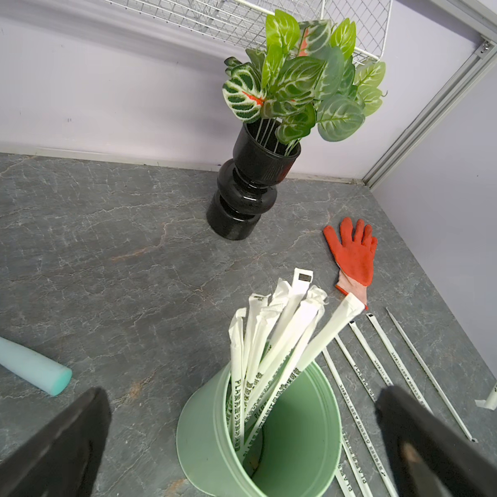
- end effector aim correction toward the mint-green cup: 5.4 centimeters to the right, 18.4 centimeters down
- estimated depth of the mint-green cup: 24.9 centimeters
